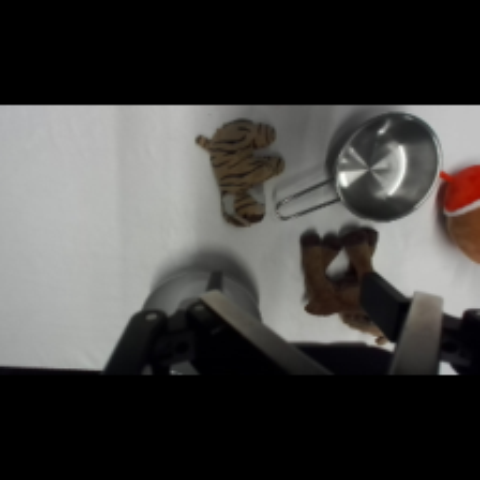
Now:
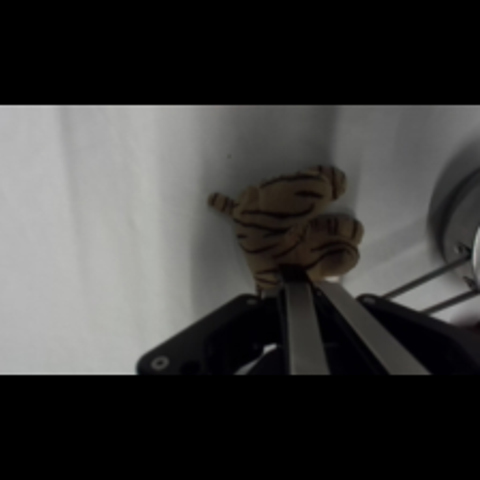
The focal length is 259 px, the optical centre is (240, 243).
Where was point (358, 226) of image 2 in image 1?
[282, 161]
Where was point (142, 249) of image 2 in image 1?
[154, 169]
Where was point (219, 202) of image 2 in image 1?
[202, 141]
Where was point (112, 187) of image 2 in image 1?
[138, 128]
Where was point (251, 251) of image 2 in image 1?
[217, 165]
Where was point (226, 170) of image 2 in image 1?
[207, 122]
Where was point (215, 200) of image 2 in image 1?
[199, 139]
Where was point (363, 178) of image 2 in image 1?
[287, 134]
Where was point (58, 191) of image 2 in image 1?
[106, 128]
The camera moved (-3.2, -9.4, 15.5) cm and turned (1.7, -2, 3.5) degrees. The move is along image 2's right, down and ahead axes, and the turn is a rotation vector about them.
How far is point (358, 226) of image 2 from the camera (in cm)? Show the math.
In image 1: (282, 161)
Lens distortion: small
Without the rotation = (282, 161) rotated by (-1.7, 2, -3.5) degrees = (286, 166)
Parallax in x = 286 − 358 = -72 px
Pixels from centre = 286 − 240 = 46 px
Depth = (focal length × move right − pixels from centre × move ahead) / parallax = (259 × (-3.2) − 46 × 15.5) / (-72) = (-828.8 − 713) / (-72) = -1541.8 / (-72) = 21.4 cm
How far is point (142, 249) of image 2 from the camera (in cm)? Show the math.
In image 1: (154, 169)
Lens distortion: small
Without the rotation = (154, 169) rotated by (-1.7, 2, -3.5) degrees = (161, 183)
Parallax in y = 183 − 249 = -66 px
Pixels from centre = 183 − 243 = -60 px
Depth = (focal length × move down − pixels from centre × move ahead) / parallax = (259 × (-9.4) − (-60) × 15.5) / (-66) = (-2434.6 − (-930)) / (-66) = -1504.6 / (-66) = 22.8 cm
